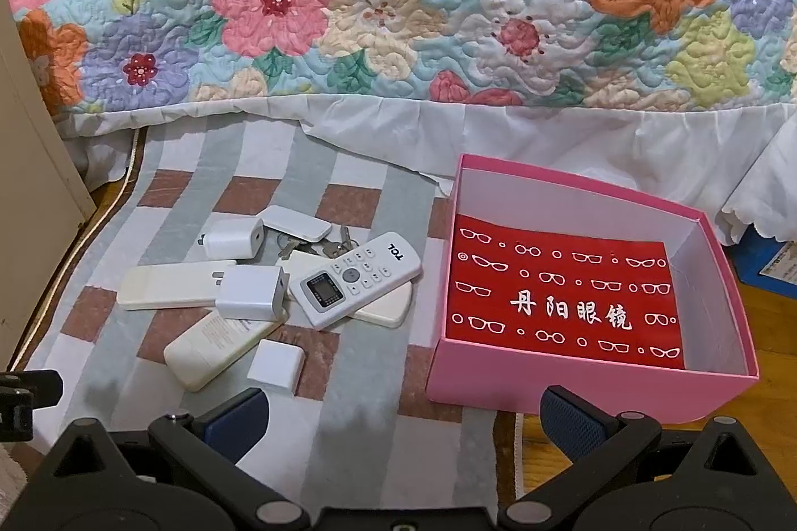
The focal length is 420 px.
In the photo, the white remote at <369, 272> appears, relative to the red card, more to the left.
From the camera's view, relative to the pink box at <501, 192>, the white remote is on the left.
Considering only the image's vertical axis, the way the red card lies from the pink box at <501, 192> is down.
